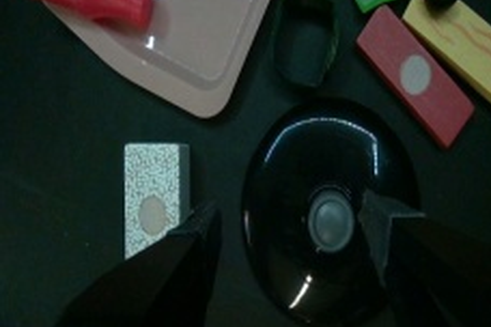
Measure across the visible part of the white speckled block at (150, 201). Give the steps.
Real size ~ 3.9 cm
Edge pixels: (125, 201), (188, 201)
Apparent size = 188 - 125 = 63 px
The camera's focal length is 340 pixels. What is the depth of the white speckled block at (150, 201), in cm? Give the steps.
Distance = focal length * real size / apparent size = 340 * 3.9 / 63 = 21.0 cm
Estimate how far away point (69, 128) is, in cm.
23.2
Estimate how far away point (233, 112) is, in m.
0.221
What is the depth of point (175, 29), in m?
0.218
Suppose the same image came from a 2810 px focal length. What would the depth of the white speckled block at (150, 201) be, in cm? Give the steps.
Distance = focal length * real size / apparent size = 2810 * 3.9 / 63 = 174.0 cm
